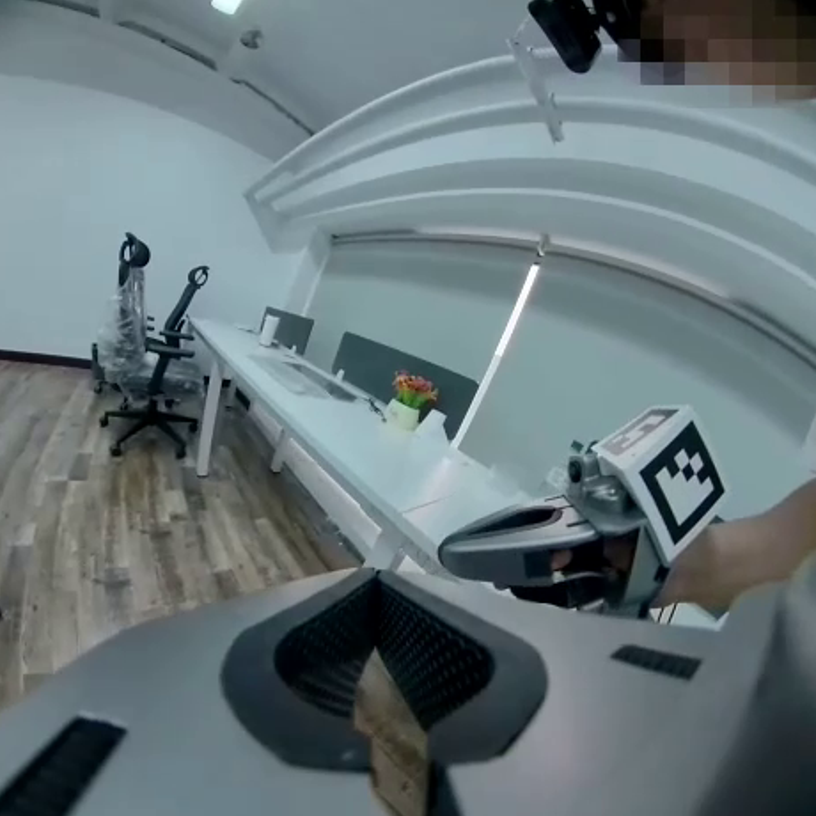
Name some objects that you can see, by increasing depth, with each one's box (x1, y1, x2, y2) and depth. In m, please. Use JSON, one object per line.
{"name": "white desk", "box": [193, 319, 523, 568], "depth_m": 0.540}
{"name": "potted red flower", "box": [387, 371, 438, 431], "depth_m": 0.922}
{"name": "gray desk divider", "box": [332, 332, 479, 438], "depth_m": 1.224}
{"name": "black office chair", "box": [99, 259, 209, 459], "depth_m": 1.462}
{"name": "gray desk divider", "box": [261, 307, 314, 355], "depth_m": 1.671}

